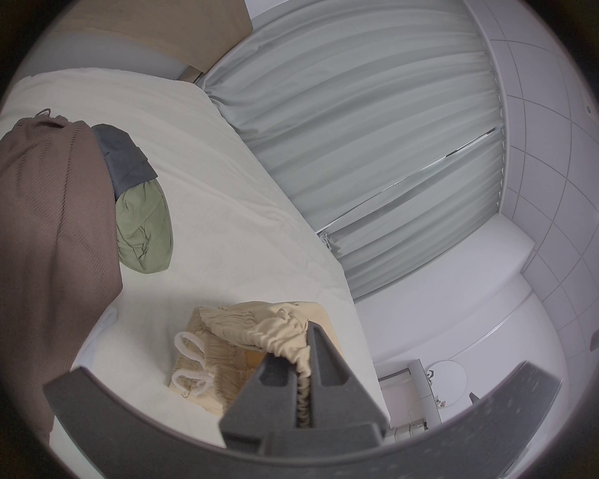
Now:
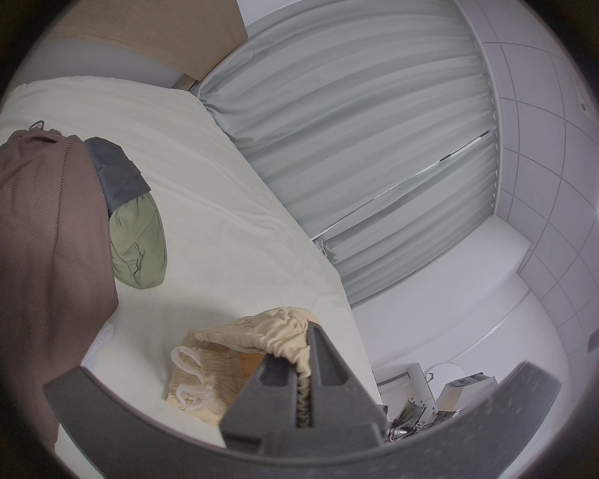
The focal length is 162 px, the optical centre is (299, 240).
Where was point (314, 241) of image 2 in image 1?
[319, 235]
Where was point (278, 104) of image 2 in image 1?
[284, 96]
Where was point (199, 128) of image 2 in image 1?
[205, 119]
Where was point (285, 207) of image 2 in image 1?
[290, 199]
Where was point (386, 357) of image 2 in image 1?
[388, 352]
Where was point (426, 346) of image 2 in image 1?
[427, 343]
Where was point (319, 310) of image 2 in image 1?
[323, 302]
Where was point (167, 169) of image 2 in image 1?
[173, 157]
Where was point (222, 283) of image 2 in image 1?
[228, 271]
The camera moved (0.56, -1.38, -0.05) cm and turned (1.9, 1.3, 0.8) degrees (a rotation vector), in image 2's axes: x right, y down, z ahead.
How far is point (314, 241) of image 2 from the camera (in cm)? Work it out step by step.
In image 1: (319, 235)
Lens distortion: small
Corrected for the turn = (319, 235) rotated by (-1.9, -1.3, -0.8) degrees = (315, 240)
Parallax in x = 315 - 314 = 1 px, too small to triangulate
Estimated depth ≈ 147.0 cm
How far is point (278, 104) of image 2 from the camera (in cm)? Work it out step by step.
In image 1: (284, 96)
Lens distortion: too large to triangulate
Estimated depth ≈ 80.3 cm
